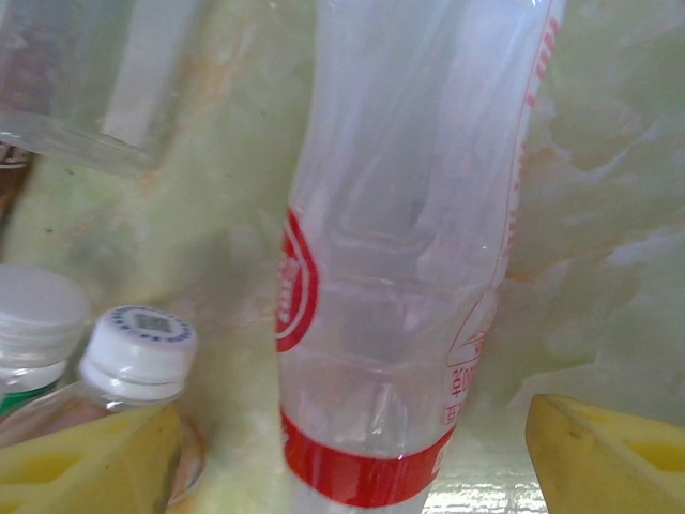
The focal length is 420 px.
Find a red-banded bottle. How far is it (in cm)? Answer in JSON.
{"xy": [401, 246], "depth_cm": 8.3}
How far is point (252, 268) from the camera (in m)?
0.155
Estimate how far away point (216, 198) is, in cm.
16.2
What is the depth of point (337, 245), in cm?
8.5
